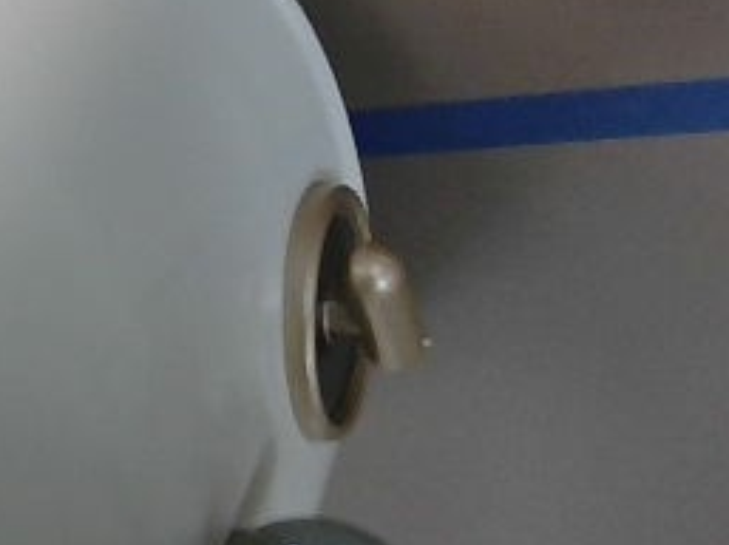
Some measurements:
The beige knob seen at (373, 322) appears at a camera distance of 19.6 cm.
The estimated depth of the spot at (659, 512) from the camera is 27.8 cm.
Relative to the camera, the spot at (216, 163) sits at a depth of 17.4 cm.
The scene depth at the spot at (591, 455) is 27.2 cm.
The spot at (180, 435) lies at roughly 15.8 cm from the camera.
